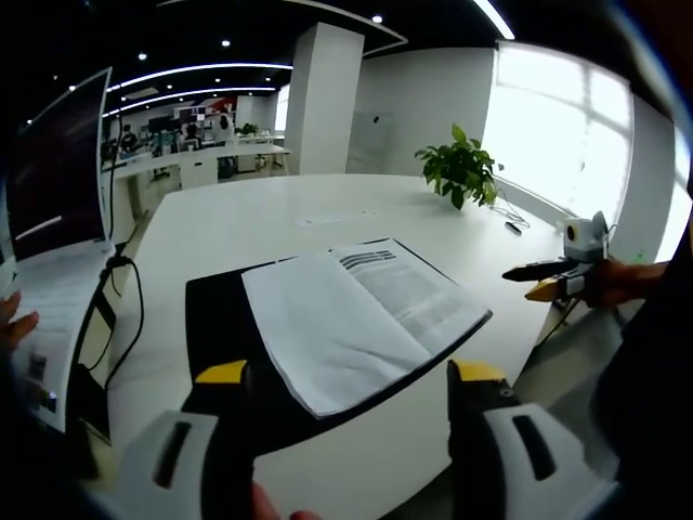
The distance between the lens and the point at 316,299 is 1 foot.
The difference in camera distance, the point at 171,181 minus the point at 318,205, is 9 feet.
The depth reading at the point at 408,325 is 1 foot.
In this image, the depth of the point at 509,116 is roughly 5 feet.
